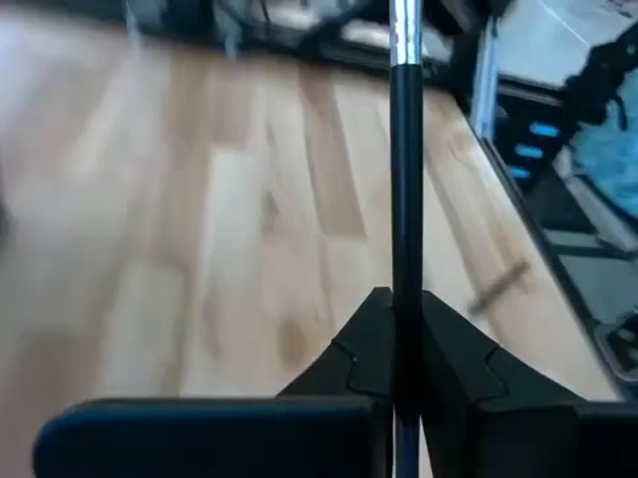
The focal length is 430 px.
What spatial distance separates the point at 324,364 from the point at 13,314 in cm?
26.6

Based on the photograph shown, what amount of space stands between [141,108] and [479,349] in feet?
1.425

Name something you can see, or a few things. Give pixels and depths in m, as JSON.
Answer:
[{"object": "thin dark paintbrush", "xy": [400, 159], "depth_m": 0.086}]

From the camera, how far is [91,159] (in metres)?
0.367

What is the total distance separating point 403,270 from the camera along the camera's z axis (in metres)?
0.089

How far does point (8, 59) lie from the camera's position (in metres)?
0.438

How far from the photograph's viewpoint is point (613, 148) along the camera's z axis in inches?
76.28

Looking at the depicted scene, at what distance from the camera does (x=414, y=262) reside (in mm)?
89

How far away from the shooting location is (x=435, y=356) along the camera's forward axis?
7.2 cm

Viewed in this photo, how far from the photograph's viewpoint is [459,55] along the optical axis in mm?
573

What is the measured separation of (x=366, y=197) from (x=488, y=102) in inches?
10.52

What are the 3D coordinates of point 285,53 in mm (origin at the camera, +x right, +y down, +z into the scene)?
(-43, -244, 573)

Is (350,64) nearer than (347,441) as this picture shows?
No

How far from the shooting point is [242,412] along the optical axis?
35 mm

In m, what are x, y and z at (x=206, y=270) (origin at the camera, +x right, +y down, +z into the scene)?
(-0.079, 0.022, 0.314)

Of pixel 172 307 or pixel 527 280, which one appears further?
pixel 527 280

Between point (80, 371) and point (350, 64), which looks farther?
point (350, 64)

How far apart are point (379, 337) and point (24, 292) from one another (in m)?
0.274
